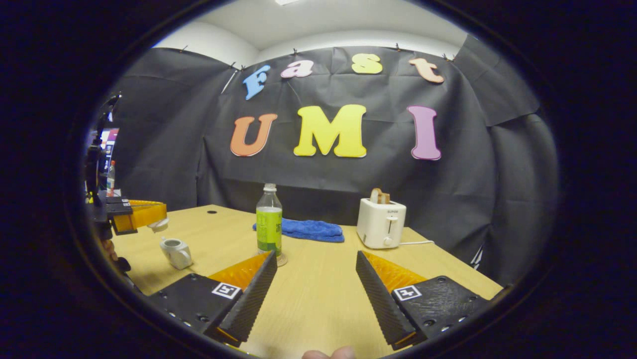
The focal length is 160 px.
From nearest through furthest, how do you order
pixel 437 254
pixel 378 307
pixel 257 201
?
1. pixel 378 307
2. pixel 437 254
3. pixel 257 201

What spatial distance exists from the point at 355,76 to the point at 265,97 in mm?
569

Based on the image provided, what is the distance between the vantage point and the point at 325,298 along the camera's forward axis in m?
0.23

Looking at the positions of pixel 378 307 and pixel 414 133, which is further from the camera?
pixel 414 133

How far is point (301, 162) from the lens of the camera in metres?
0.74

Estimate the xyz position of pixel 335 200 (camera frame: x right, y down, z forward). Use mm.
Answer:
(87, 26, 699)

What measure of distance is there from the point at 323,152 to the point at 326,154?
0.048ft

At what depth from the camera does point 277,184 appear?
2.537 ft

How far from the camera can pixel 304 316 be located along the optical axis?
6.99 inches

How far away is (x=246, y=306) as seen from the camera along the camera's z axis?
6.3 centimetres

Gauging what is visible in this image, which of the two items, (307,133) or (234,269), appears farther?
(307,133)

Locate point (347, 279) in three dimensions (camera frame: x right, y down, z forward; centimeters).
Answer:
(6.5, 19.7, 29.2)

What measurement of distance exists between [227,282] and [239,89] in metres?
1.39

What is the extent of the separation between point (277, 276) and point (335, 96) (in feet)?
2.86

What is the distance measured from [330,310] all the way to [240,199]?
80.8cm

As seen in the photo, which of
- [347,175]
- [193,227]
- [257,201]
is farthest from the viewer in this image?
[257,201]

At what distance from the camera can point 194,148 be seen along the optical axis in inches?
33.64

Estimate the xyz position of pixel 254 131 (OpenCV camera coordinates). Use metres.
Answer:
(-0.358, -0.420, 0.846)

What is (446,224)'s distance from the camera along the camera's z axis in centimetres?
52.8

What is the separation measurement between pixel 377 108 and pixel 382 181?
1.256ft

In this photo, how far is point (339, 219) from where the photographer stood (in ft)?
2.35

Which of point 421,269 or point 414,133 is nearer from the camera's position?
point 421,269

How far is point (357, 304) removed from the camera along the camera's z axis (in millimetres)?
207
